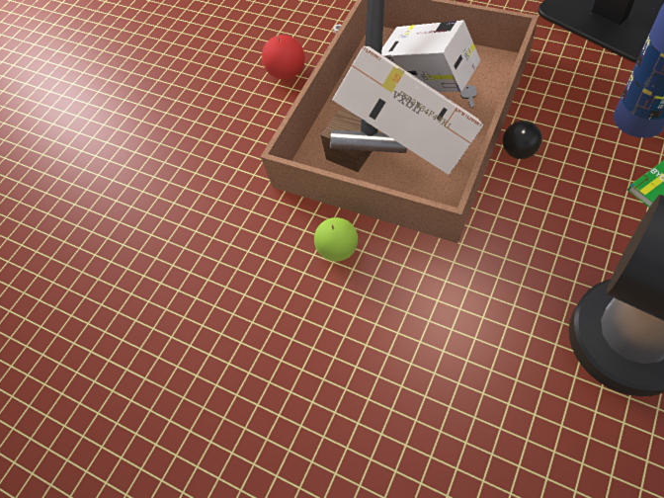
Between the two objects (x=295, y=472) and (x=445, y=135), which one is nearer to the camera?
(x=295, y=472)

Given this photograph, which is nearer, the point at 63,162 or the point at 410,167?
the point at 410,167

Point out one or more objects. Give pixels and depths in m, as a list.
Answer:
- ball [522, 139]: 0.767 m
- box [407, 110]: 0.687 m

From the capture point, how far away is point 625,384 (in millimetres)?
602

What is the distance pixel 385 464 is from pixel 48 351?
0.487 meters

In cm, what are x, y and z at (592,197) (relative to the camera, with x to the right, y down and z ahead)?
(37.4, -7.4, 76.3)

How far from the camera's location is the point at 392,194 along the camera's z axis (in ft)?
2.367

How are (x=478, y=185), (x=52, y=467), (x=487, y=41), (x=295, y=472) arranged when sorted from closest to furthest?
(x=295, y=472) < (x=52, y=467) < (x=478, y=185) < (x=487, y=41)

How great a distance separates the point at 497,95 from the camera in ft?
2.873

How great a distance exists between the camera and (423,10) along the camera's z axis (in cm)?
92.6

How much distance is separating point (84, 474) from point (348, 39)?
761mm

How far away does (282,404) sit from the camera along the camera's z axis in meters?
0.679

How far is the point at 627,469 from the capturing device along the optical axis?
0.589 metres

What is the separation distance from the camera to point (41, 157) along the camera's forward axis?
948mm

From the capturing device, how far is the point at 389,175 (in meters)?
0.826

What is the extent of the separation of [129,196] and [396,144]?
437 millimetres

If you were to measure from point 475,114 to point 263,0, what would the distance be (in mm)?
511

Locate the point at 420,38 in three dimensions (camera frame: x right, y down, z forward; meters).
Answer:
(0.131, -0.311, 0.790)
